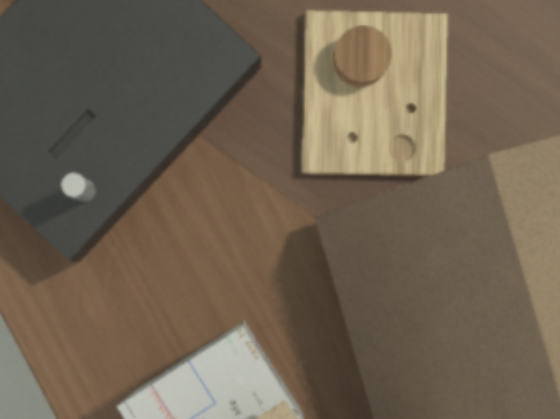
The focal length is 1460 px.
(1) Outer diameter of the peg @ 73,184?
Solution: ~1 cm
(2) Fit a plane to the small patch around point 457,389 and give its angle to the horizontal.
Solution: ~64°
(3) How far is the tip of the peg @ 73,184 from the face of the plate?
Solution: ~4 cm
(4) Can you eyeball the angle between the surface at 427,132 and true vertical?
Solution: ~90°
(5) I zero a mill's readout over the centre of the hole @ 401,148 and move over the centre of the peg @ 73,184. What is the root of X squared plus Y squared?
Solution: ~14 cm
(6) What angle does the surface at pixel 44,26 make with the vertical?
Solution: ~90°
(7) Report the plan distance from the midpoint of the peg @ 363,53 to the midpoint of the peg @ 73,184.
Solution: ~14 cm
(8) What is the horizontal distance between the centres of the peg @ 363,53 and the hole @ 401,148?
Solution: ~4 cm
